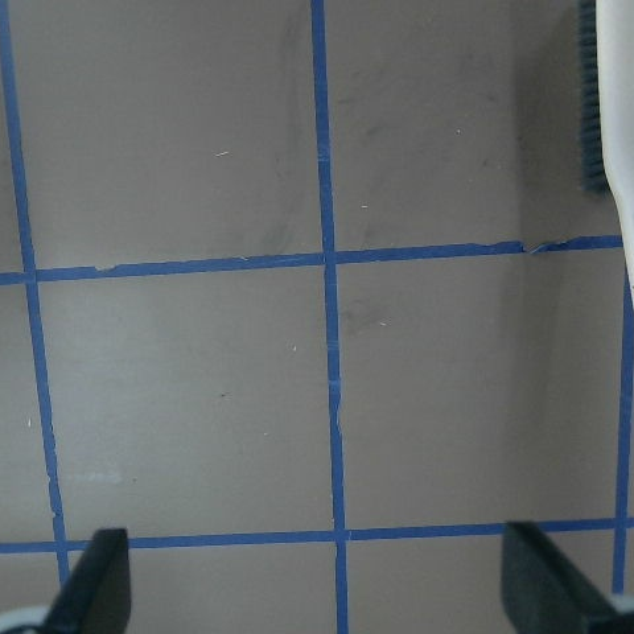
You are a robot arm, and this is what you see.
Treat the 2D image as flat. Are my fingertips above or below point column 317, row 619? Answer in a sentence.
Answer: In the 2D image, the fingertips are above point column 317, row 619.
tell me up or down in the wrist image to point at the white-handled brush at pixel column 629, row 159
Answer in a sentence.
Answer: To aim directly at the white-handled brush at pixel column 629, row 159, the end effector must shift, in its own camera frame, up.
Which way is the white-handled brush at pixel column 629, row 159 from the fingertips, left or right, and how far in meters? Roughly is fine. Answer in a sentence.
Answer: Compared with the fingertips, the white-handled brush at pixel column 629, row 159 sits off to the side by 0.24 metres right.
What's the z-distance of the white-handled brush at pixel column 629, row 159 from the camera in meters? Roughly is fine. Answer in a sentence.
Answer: As far as I can tell, the white-handled brush at pixel column 629, row 159 is 0.42 metres from the camera.
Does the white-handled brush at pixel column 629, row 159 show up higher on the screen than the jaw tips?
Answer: Yes.
